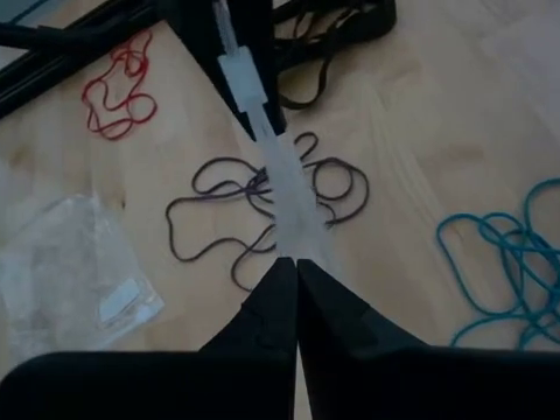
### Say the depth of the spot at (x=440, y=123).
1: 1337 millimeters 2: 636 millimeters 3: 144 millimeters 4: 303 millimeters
4

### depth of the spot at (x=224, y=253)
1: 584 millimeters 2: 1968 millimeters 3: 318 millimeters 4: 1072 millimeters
3

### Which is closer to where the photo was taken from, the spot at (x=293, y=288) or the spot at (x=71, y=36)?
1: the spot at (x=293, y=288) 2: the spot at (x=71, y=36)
1

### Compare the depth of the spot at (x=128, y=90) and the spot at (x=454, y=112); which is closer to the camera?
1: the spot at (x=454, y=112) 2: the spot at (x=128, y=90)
1

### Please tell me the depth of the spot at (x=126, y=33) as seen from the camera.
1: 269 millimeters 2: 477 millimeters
2

